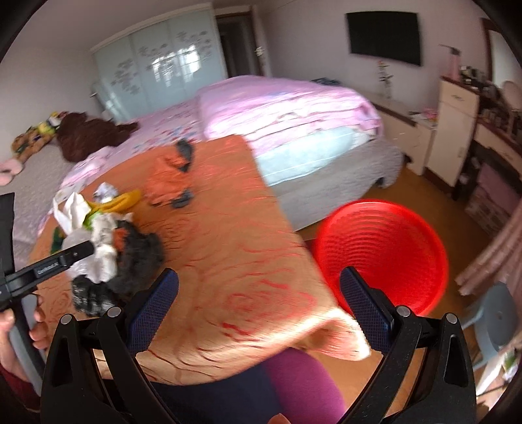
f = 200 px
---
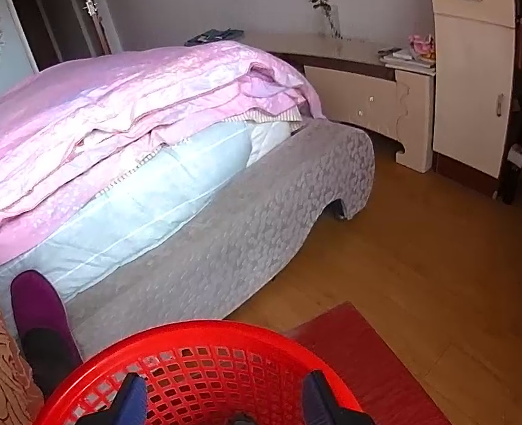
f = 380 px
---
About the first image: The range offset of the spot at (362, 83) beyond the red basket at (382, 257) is 1323 mm.
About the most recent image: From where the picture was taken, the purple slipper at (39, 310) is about 579 mm away.
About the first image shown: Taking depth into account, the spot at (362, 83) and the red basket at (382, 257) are 2215 mm apart.
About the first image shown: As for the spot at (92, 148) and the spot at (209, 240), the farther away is the spot at (92, 148).
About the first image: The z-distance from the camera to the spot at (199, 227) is 245 mm.
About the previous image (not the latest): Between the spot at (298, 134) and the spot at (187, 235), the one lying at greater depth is the spot at (298, 134).
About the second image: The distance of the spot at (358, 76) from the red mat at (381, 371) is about 1258 mm.
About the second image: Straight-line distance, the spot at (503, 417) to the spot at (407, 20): 1535 mm.
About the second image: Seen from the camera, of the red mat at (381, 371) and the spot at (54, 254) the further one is the spot at (54, 254).
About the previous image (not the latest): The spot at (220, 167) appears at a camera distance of 343 mm.
